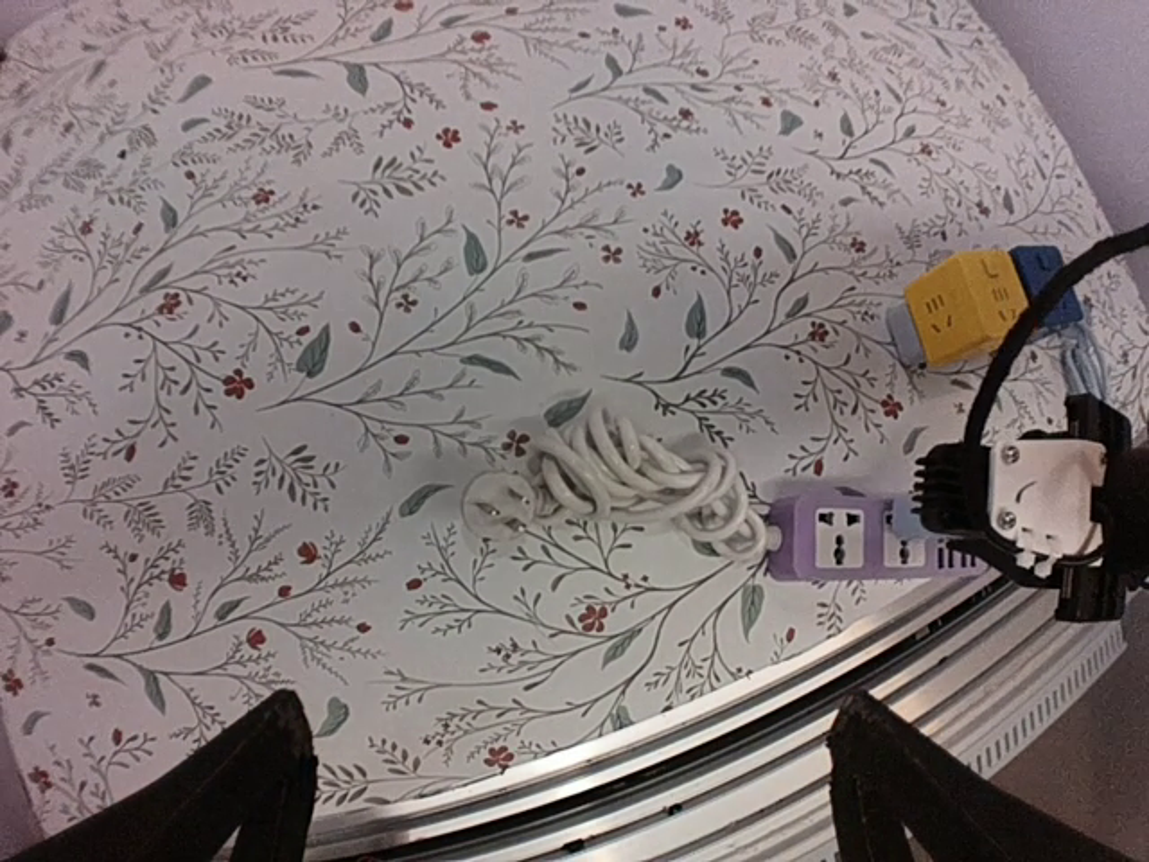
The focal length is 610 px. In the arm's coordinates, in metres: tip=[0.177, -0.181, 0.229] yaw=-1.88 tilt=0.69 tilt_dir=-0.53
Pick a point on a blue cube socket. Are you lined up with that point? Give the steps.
Blue cube socket: pixel (1034, 261)
Spot straight below the gripper: (494, 619)
Offset right in the image ~ 0.350 m
Offset up in the image ~ 0.216 m
Image right, in the arm's axes = (cos(yaw), sin(yaw)) = (cos(-1.88), sin(-1.88)) = (-0.304, -0.953)
Image up, in the arm's axes = (-sin(yaw), cos(yaw)) = (0.953, -0.304)
Move = offset right * image right + offset up * image up = 0.350 * (-0.304, -0.953) + 0.216 * (0.953, -0.304) = (0.099, -0.399) m
New position = tip + move = (0.177, -0.181) + (0.099, -0.399) = (0.276, -0.580) m
Distance to move = sqrt(0.099**2 + (-0.399)**2) = 0.411 m
Lined up (within 0.02 m)? 0.411 >= 0.02, so no
